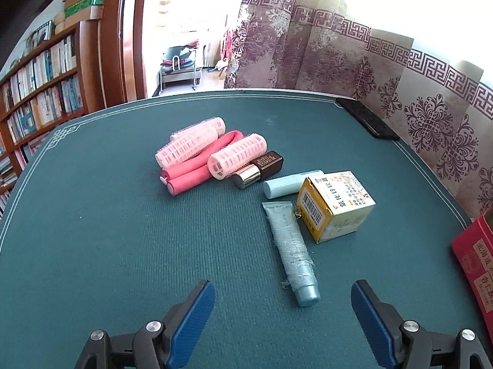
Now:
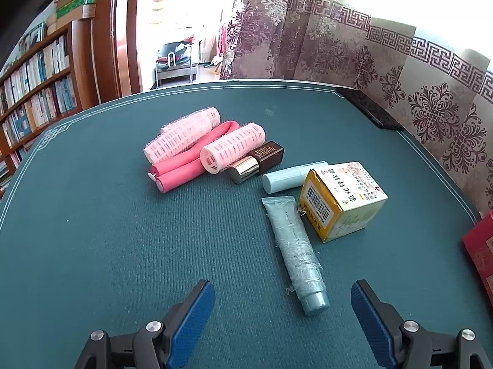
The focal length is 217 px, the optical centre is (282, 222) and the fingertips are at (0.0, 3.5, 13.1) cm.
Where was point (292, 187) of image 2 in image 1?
[290, 193]
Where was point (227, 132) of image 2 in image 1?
[231, 141]
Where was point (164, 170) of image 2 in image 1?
[174, 175]
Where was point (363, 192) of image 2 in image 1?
[352, 198]
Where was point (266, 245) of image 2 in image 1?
[265, 244]
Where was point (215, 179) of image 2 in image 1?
[220, 184]
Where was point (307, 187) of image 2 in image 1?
[303, 194]
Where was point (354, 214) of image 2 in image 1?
[344, 218]
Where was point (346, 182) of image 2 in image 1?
[337, 189]
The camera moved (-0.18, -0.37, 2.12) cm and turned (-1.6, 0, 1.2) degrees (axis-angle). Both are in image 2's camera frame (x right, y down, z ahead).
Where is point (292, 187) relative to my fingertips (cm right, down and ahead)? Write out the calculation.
Match in image 1: (290, 193)
Lens distortion: small
With the camera's turn undone = (290, 193) rotated by (1.6, 0, -1.2) degrees = (289, 187)
Shift in x = 289 − 292 = -3 px, too small to triangulate
Depth by eye ≈ 20.0 cm
Right of the camera = (x − centre x) × depth ÷ focal length = (292 − 282) × 20.0 ÷ 217 = 0.9 cm
Down from the camera = (y − centre y) × depth ÷ focal length = (187 − 222) × 20.0 ÷ 217 = -3.2 cm
Offset = (right, down, depth) − fingertips = (0.9, -3.2, 20.0) − (0.0, 3.5, 13.1) = (0.9, -6.7, 6.9) cm
Between the fingers? no
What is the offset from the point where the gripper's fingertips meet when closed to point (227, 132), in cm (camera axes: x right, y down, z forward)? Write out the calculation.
Match in image 1: (231, 141)
Lens distortion: small
With the camera's turn undone = (231, 141) rotated by (1.6, 0, -1.2) degrees = (229, 135)
Shift in y = 135 − 132 = 3 px, too small to triangulate
Depth by eye ≈ 22.2 cm
Right of the camera ≈ -6.2 cm
Down from the camera ≈ -10.2 cm
Offset = (right, down, depth) − fingertips = (-6.2, -10.2, 22.2) − (0.0, 3.5, 13.1) = (-6.2, -13.7, 9.1) cm
Between the fingers? no
